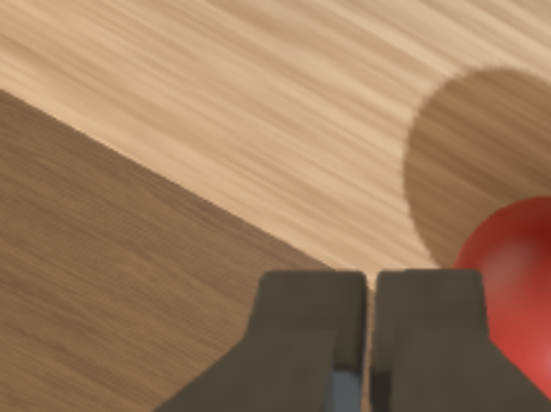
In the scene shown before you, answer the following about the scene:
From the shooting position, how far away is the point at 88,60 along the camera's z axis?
0.431 meters

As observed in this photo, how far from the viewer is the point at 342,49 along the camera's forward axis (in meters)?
0.419

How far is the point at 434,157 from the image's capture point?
1.400 feet

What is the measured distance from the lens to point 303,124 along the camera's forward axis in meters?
0.429

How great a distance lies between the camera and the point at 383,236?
438mm

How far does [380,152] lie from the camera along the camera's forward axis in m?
0.428

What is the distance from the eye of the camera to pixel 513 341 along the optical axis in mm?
375
